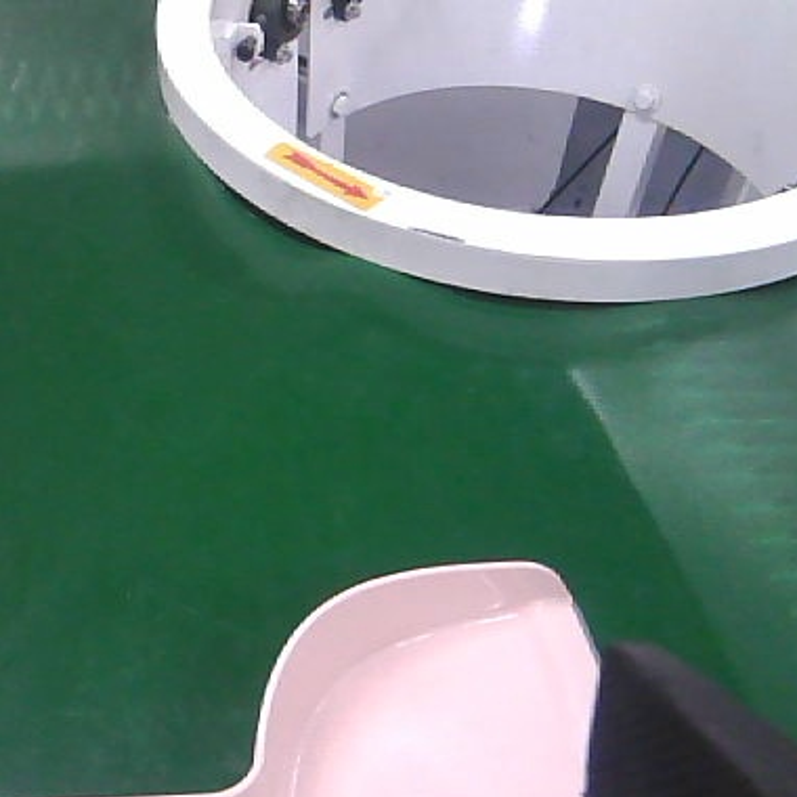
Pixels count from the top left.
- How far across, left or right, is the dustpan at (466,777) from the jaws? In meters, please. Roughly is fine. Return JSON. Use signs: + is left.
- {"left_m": -0.08}
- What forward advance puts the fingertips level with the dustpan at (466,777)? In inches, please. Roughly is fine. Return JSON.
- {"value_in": 9}
